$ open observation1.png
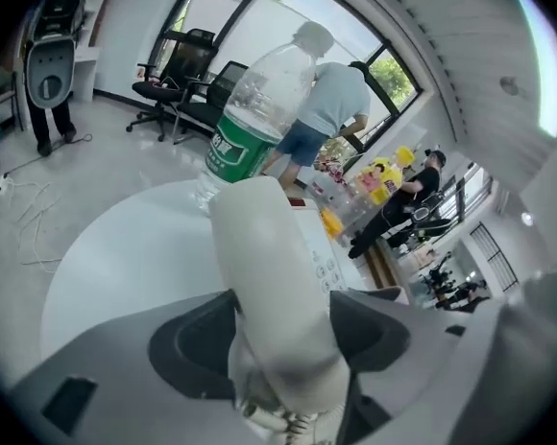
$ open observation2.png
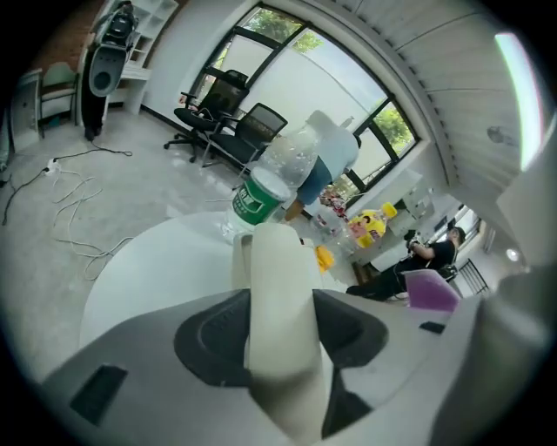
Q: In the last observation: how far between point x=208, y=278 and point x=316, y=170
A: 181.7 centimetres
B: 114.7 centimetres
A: B
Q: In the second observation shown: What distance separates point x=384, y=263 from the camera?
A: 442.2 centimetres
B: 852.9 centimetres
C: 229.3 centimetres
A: C
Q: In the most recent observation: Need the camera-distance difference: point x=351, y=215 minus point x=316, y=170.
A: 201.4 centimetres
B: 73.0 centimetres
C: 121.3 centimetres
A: C
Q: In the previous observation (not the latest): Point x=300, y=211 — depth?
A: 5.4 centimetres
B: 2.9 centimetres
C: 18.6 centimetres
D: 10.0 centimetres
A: C
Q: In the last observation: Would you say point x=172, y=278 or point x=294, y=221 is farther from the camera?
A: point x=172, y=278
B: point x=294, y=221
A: B
